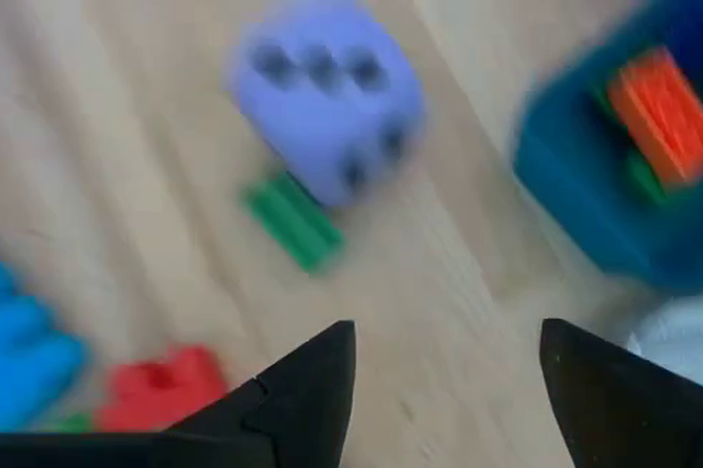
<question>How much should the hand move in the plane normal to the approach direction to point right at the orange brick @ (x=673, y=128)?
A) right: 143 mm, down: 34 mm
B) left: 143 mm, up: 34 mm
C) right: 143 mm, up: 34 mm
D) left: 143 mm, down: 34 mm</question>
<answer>C</answer>
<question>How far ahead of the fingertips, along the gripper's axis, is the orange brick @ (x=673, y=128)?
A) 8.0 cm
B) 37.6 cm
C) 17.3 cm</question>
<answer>C</answer>
